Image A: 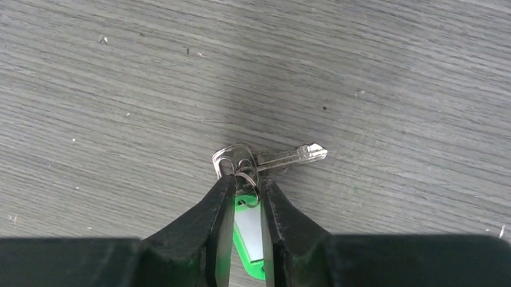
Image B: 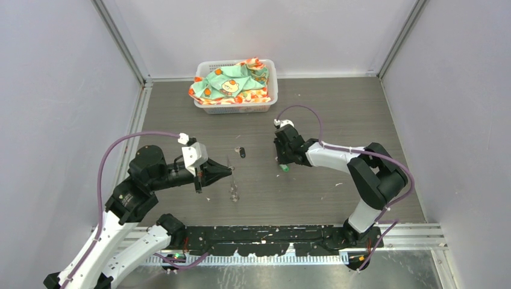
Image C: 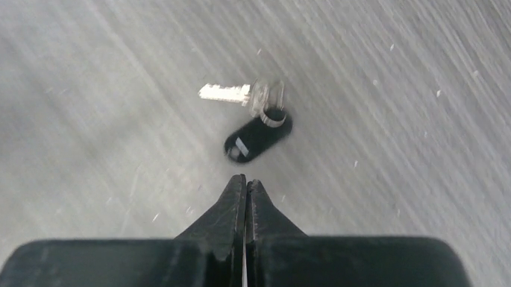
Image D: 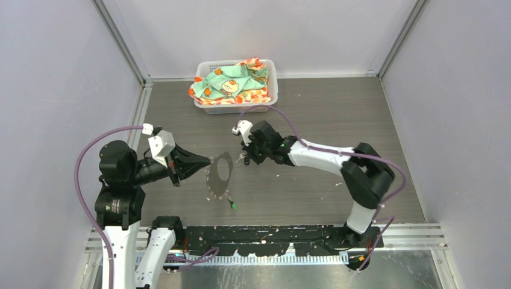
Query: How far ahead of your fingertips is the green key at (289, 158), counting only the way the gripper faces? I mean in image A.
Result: 1.0 centimetres
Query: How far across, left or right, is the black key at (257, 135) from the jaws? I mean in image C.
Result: 0.6 centimetres to the right
